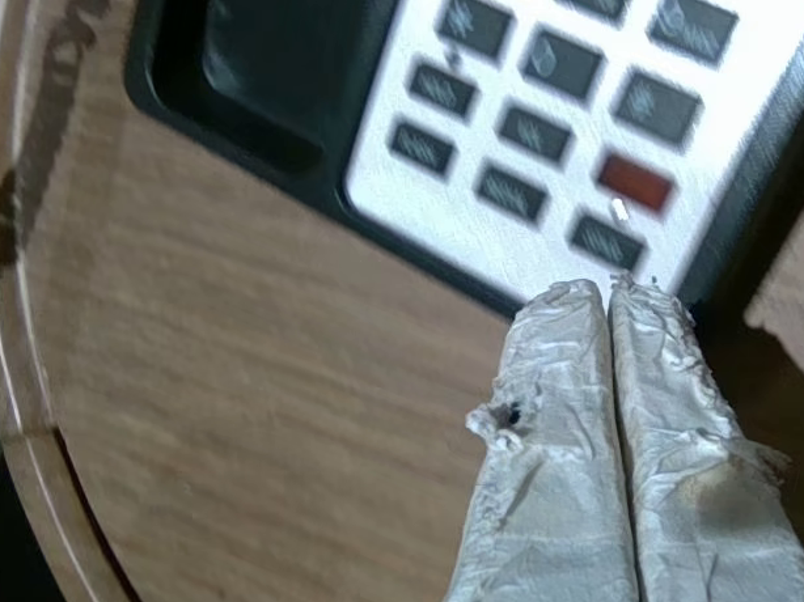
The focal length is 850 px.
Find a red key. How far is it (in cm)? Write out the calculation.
Position in the image: (633, 182)
Endpoints: (603, 166), (667, 198)
Span in the image = √((667 - 603)² + (198 - 166)²) = 72 px
Physical span ≈ 1.3 cm
Depth = focal length × physical span / span in the image = 850 × 1.3 / 72 = 15.3 cm
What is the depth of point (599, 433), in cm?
9.1
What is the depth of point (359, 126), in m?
0.173
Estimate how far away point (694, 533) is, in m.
0.081
